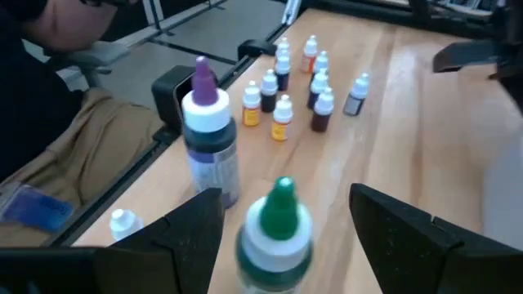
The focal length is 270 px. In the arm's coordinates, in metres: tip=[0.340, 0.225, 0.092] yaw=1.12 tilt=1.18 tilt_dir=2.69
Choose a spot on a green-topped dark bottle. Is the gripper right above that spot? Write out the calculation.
Green-topped dark bottle: pixel (276, 233)
Going straight down, the gripper lands at: (277, 283)
Offset right in the picture: about -0.005 m
Offset up in the picture: about -0.019 m (measured in the arm's xy plane; from this camera angle, the point appears above the landing spot)
Picture right, in the arm's axes = (cos(yaw), sin(yaw)) = (cos(1.12), sin(1.12)) = (0.436, 0.900)
Picture up, in the arm's axes = (-sin(yaw), cos(yaw)) = (-0.900, 0.436)
Move = offset right * picture right + offset up * picture up = -0.005 * (0.436, 0.900) + (-0.019) * (-0.900, 0.436) = (0.015, -0.013) m
Target = tip + move = (0.340, 0.225) + (0.015, -0.013) = (0.355, 0.212) m
Length of the move = sqrt(0.015^2 + (-0.013)^2) = 0.01985 m
Lined up (within 0.02 m)? 0.01985 < 0.02, so yes
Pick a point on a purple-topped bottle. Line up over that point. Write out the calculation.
Purple-topped bottle: pixel (209, 140)
Going straight down, the gripper lands at: (277, 283)
Offset right in the picture: about -0.042 m
Offset up in the picture: about 0.053 m
Picture right, in the arm's axes = (cos(yaw), sin(yaw)) = (cos(1.12), sin(1.12)) = (0.436, 0.900)
Picture up, in the arm's axes = (-sin(yaw), cos(yaw)) = (-0.900, 0.436)
Move = offset right * picture right + offset up * picture up = -0.042 * (0.436, 0.900) + 0.053 * (-0.900, 0.436) = (-0.066, -0.015) m
Target = tip + move = (0.340, 0.225) + (-0.066, -0.015) = (0.274, 0.210) m
Length of the move = sqrt((-0.066)^2 + (-0.015)^2) = 0.068 m
Lined up before moving (within 0.02 m)? 0.068 >= 0.02, so no
